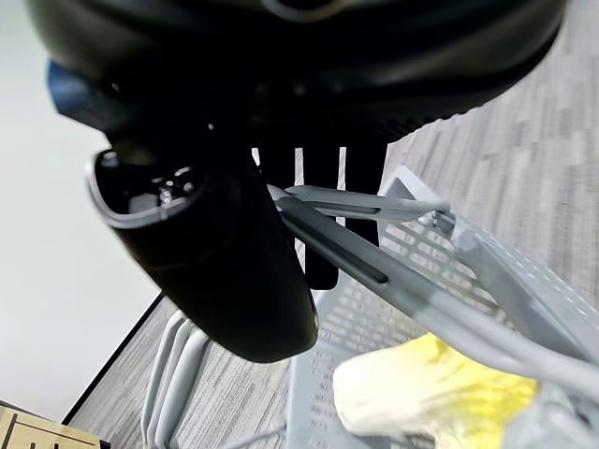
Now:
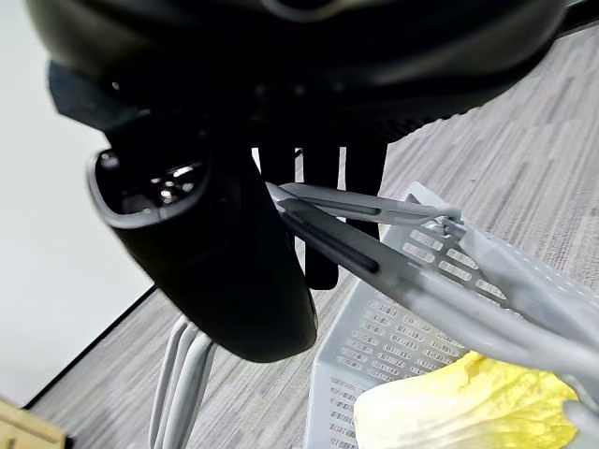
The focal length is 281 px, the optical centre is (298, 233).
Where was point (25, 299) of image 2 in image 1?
[40, 330]
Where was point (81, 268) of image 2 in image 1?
[87, 294]
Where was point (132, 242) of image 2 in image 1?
on the gripper
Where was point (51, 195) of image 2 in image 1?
[51, 231]
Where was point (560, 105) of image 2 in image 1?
hidden
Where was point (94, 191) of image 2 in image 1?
on the gripper
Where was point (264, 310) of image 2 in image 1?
on the gripper
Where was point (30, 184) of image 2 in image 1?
[31, 223]
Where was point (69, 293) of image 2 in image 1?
[79, 318]
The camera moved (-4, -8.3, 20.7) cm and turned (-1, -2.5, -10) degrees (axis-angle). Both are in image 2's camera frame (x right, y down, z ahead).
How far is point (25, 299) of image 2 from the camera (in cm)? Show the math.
Match in image 1: (40, 330)
Lens distortion: small
Without the rotation = (40, 330) rotated by (1, 2.5, 10) degrees = (51, 278)
Parallax in x = 51 - 25 = 26 px
Pixels from centre = 51 - 298 = -247 px
Depth = (focal length * move right - pixels from centre * move ahead) / parallax = (281 * (-4) - (-247) * 20.7) / 26 = (-1124 - (-5112.9)) / 26 = 3988.9 / 26 = 153.4 cm
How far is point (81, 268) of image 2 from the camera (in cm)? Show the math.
Match in image 1: (87, 294)
Lens distortion: small
Without the rotation = (87, 294) rotated by (1, 2.5, 10) degrees = (99, 252)
Parallax in x = 99 - 81 = 18 px
Pixels from centre = 99 - 298 = -199 px
Depth = (focal length * move right - pixels from centre * move ahead) / parallax = (281 * (-4) - (-199) * 20.7) / 18 = (-1124 - (-4119.3)) / 18 = 2995.3 / 18 = 166.4 cm
